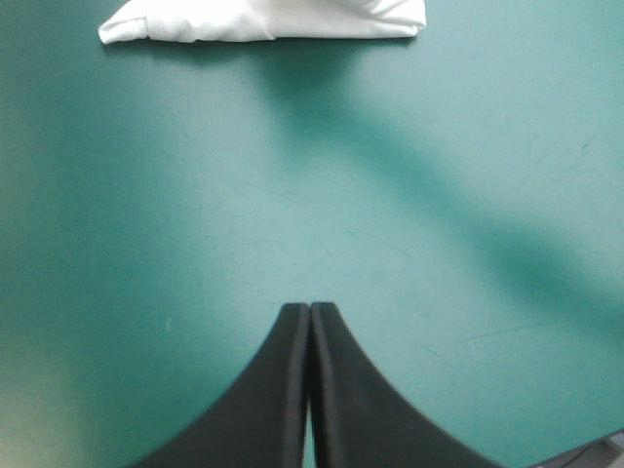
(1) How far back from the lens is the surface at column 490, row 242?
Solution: 38.4 cm from the camera.
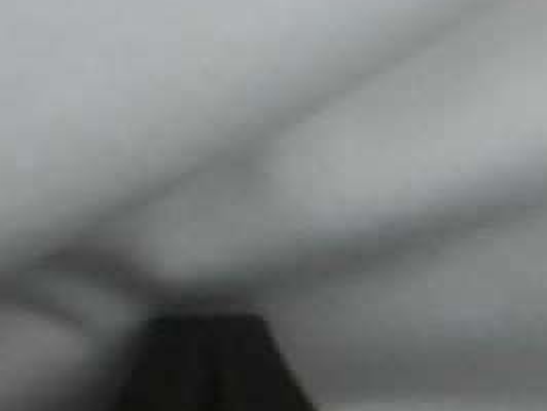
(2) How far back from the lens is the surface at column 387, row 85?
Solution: 11.8 cm from the camera.
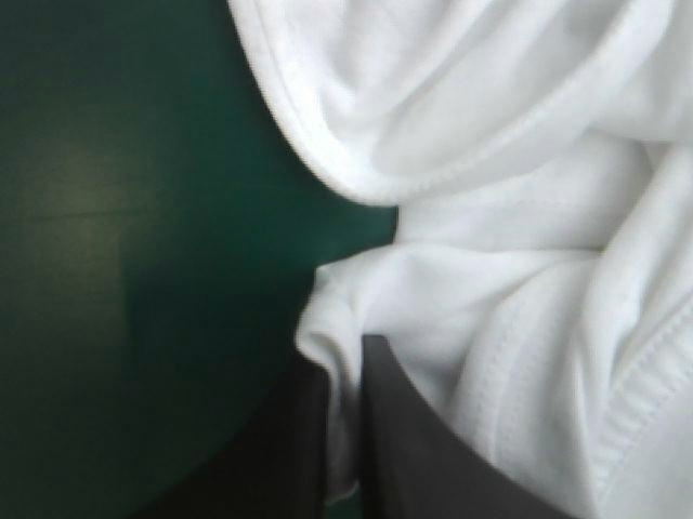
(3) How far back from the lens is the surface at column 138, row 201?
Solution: 12.2 cm from the camera.
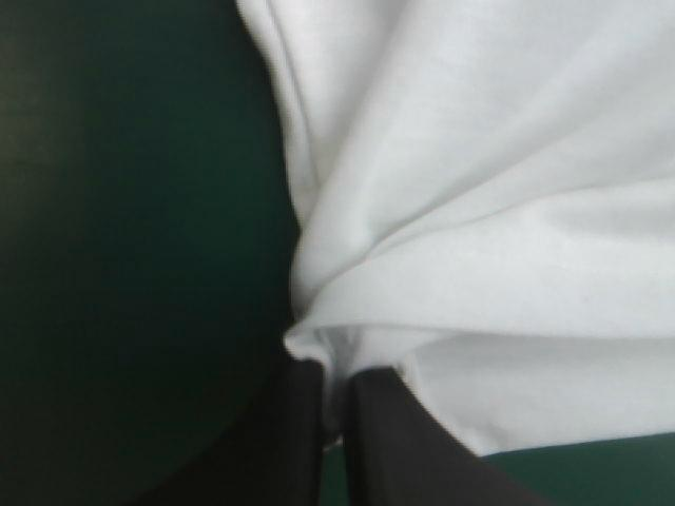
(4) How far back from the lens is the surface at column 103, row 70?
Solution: 9.4 cm from the camera.
